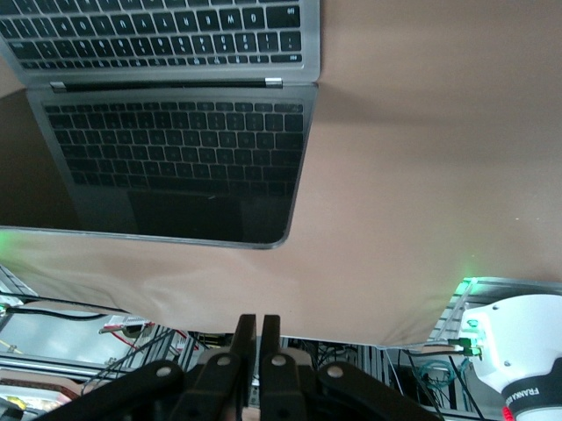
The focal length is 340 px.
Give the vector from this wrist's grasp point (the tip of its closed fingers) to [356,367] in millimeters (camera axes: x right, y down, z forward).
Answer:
(35, -9, -53)

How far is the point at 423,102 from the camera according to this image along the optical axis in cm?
30.6

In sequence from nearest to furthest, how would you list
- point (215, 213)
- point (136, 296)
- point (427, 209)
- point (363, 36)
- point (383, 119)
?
point (215, 213) < point (363, 36) < point (383, 119) < point (427, 209) < point (136, 296)

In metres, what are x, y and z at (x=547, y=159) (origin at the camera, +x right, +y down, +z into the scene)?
(0.259, -0.052, 0.330)

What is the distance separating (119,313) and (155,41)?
61.3 cm

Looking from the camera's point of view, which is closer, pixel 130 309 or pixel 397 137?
pixel 397 137

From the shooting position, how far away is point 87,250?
0.565 m

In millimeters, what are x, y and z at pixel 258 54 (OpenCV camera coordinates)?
(-21, -134, 289)

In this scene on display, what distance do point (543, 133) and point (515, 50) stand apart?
0.305 ft

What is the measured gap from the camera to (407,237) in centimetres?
43.6

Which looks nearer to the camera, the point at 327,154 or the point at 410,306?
the point at 327,154

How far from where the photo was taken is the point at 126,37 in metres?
0.292

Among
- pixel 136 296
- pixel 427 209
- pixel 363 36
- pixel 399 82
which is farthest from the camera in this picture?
pixel 136 296

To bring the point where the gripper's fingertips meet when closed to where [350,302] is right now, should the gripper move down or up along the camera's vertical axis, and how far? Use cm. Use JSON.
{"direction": "down", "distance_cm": 9.1}

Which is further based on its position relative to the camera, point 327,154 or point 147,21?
point 327,154

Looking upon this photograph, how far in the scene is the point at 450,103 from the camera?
304mm

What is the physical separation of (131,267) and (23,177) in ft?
1.279

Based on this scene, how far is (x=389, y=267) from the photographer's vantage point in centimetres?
48.8

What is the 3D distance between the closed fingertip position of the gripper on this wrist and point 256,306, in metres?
0.472

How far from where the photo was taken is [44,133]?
0.266 m

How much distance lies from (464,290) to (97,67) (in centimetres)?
54.3

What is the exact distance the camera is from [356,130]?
335mm

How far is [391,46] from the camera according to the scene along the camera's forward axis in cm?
27.5

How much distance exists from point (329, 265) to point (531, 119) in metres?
0.300

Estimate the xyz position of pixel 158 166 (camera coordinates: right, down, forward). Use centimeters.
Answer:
(-8.2, -3.0, 22.2)

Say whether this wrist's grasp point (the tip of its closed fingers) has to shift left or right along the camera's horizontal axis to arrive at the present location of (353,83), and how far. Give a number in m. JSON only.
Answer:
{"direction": "right", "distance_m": 0.074}

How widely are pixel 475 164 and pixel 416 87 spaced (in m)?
0.112
